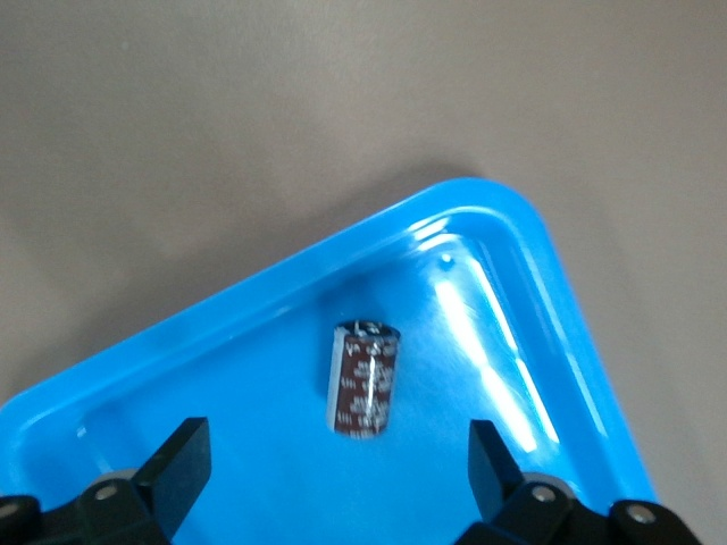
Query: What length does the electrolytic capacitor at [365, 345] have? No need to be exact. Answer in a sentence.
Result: I'd put the electrolytic capacitor at [365, 345] at 51 millimetres.
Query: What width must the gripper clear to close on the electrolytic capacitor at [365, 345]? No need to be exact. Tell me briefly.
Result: Around 27 millimetres, I'd say.
